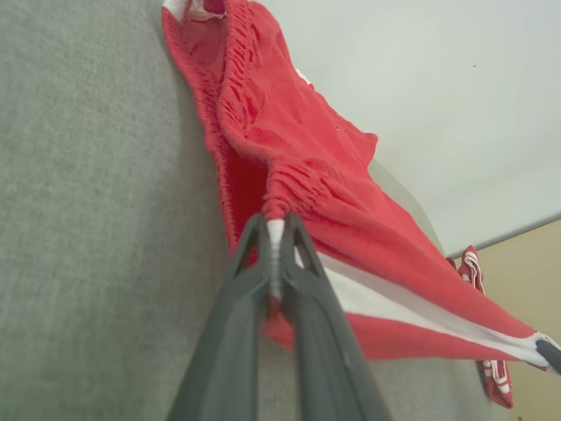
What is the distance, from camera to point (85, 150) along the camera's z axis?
116 millimetres

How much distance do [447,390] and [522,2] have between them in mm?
611

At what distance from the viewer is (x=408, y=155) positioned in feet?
2.71

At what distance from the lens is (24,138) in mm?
100

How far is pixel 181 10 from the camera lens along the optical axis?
7.68 inches

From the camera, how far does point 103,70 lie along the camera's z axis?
5.49 inches

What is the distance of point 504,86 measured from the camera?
0.70 meters

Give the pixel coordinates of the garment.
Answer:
(304, 157)

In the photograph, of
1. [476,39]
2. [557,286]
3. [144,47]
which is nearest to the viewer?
[144,47]

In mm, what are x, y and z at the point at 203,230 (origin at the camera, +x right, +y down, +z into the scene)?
(-34, 9, 147)

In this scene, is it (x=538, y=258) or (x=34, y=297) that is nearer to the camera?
(x=34, y=297)

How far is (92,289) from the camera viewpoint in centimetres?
9.9

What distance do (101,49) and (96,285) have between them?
0.10 m

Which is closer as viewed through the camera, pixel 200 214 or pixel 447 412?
pixel 200 214

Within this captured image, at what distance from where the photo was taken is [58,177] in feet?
0.34

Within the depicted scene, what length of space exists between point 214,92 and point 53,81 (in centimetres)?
7.7

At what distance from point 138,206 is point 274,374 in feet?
0.30

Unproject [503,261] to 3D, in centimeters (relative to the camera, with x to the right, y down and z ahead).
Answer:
(82.1, 18.9, 127.8)
